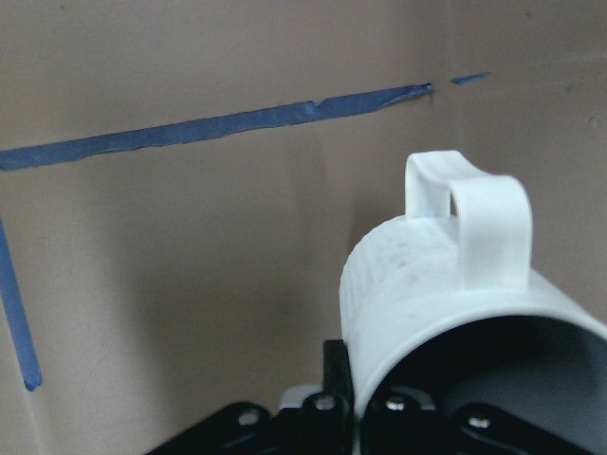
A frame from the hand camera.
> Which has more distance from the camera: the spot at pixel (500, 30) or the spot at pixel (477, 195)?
the spot at pixel (500, 30)
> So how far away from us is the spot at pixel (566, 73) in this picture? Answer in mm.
217 mm
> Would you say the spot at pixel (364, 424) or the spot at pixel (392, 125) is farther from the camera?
the spot at pixel (392, 125)
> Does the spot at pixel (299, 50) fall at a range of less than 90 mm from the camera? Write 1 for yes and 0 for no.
0
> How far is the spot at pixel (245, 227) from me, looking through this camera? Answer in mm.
223 mm
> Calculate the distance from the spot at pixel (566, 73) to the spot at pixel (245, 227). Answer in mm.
178 mm
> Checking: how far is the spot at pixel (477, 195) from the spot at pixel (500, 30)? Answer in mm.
128 mm
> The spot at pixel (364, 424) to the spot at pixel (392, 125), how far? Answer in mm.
146 mm
